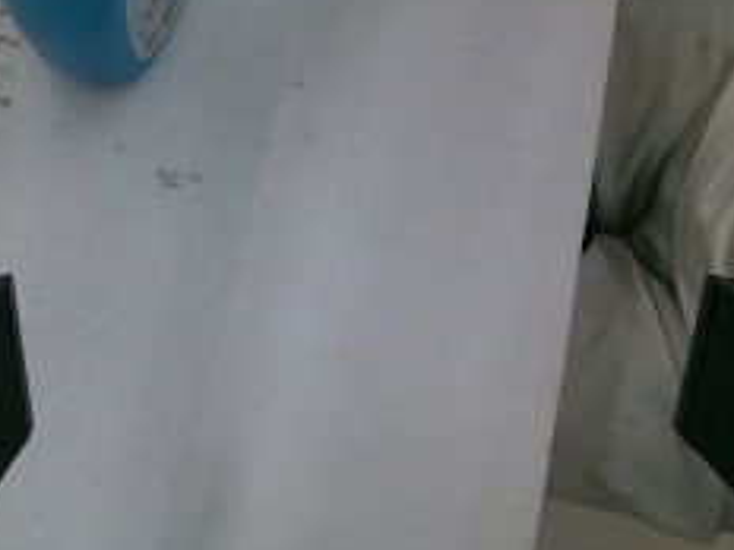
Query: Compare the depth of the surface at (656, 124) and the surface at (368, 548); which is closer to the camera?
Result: the surface at (368, 548)
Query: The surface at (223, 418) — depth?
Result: about 24.9 centimeters
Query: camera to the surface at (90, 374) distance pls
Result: about 23.8 centimeters
